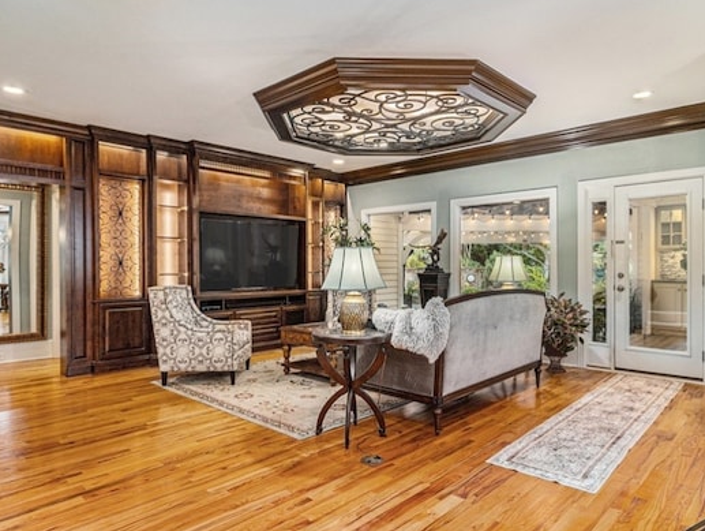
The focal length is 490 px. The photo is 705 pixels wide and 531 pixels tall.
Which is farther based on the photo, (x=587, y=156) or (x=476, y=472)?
(x=587, y=156)

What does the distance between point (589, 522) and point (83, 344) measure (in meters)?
5.02

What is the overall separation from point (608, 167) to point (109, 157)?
5451 millimetres

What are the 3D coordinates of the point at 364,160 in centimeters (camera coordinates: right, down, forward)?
(18, -150, 697)

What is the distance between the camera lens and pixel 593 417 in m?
3.58

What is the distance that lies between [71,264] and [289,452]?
11.7 ft

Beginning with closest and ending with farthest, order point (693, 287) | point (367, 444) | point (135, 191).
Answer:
point (367, 444)
point (693, 287)
point (135, 191)

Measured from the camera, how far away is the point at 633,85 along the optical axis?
4018 millimetres

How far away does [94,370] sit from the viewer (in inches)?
207

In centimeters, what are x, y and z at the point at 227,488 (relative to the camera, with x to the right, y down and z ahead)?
(-65, 116, 252)

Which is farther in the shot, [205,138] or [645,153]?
[205,138]

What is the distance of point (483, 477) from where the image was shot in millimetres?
2600

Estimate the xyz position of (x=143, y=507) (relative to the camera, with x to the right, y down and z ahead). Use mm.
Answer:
(-999, 1159, 2326)

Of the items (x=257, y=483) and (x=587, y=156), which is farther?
(x=587, y=156)

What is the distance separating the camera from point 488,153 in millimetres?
6047

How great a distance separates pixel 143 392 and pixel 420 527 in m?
3.19

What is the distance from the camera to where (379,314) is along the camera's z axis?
353cm

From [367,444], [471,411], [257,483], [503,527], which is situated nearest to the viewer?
[503,527]

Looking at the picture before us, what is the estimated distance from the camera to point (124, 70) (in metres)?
3.74

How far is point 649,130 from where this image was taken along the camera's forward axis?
15.8 feet

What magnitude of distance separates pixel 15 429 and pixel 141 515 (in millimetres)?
1853

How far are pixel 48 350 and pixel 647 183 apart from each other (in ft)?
23.9

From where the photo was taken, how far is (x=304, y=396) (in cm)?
415
